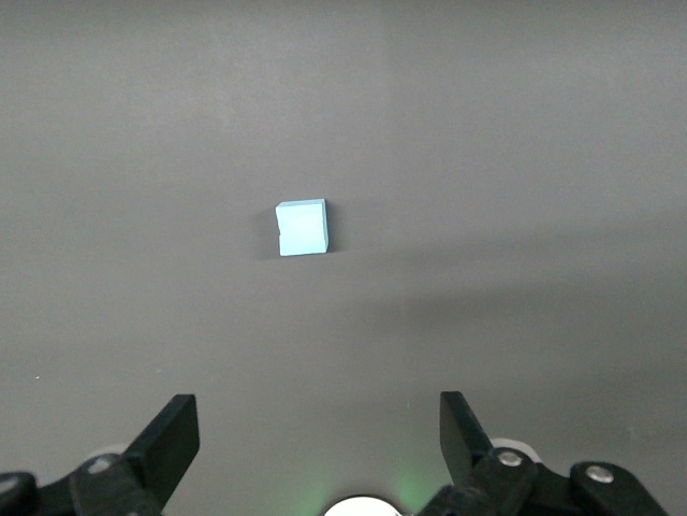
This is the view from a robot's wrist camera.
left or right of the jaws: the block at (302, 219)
For the block at (302, 219), it's left.
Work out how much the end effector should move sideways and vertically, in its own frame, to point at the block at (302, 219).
It's 1.8 inches to the left and 3.3 inches up in the gripper's frame.
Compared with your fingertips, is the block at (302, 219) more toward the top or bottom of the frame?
The block at (302, 219) is nearer the top of the frame than the fingertips.
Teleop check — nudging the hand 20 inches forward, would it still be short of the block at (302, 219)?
no
